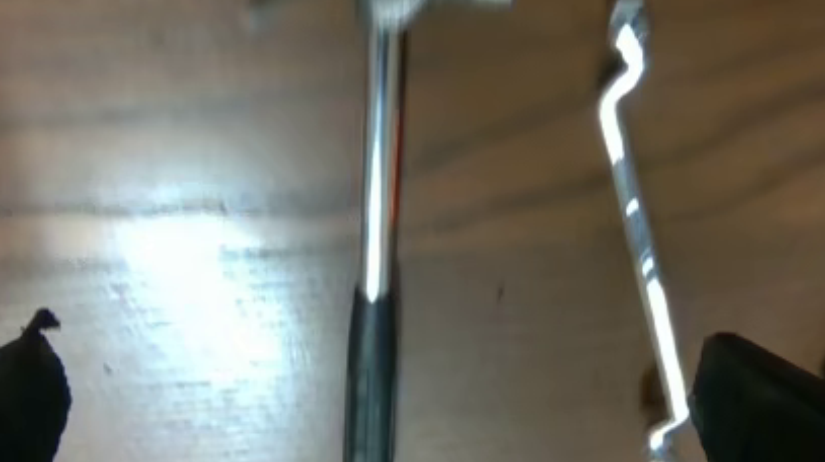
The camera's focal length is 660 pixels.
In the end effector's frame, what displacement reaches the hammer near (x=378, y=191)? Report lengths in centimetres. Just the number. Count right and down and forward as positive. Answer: (0.1, 2.0, 9.7)
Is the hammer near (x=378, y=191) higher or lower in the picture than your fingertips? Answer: higher
